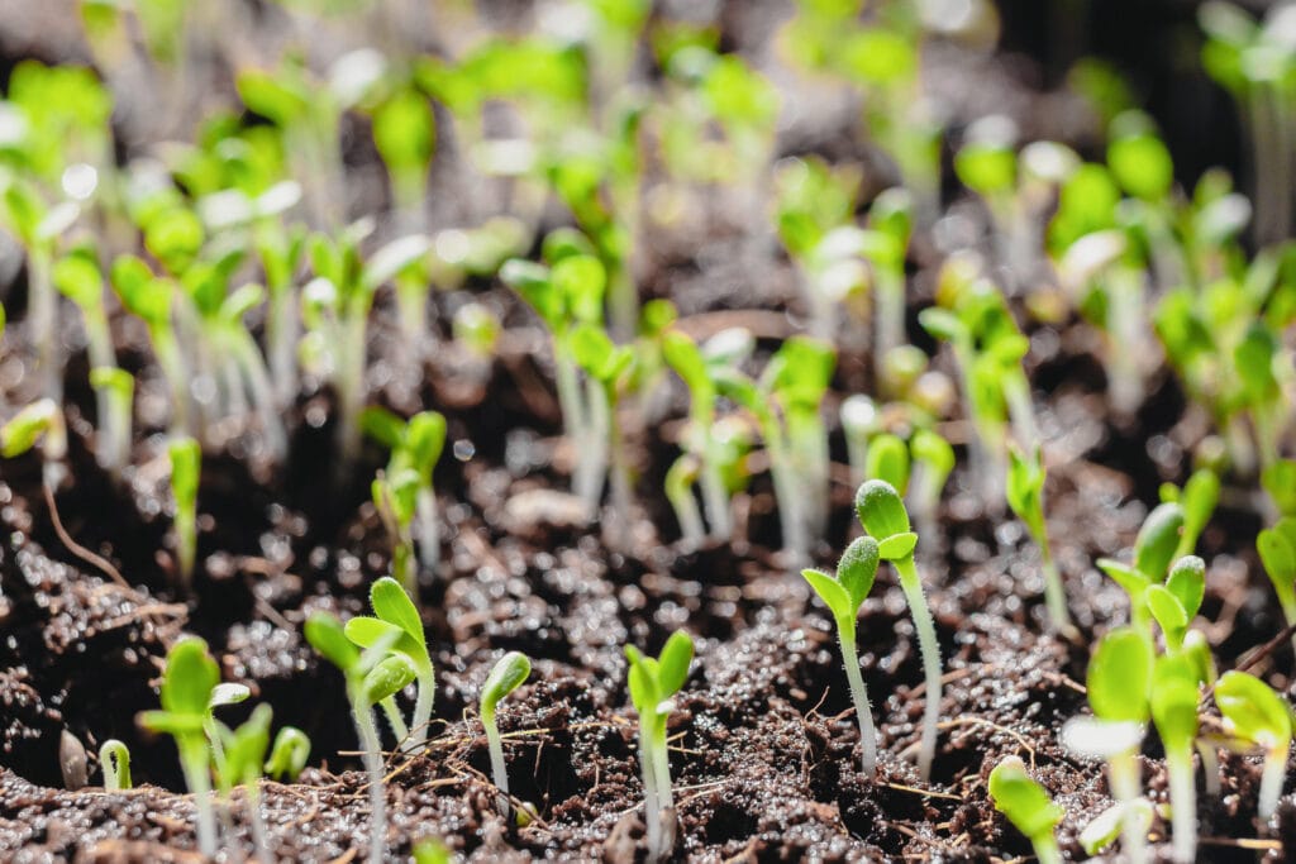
1. How much length does the sprout at 900,554 have?
1.4 inches
2. Who's closer to the camera, the green leaf at 1121,677 or the pale green stem at 927,654?
the green leaf
3. So how long's the pale green stem at 927,654?
1.1 inches
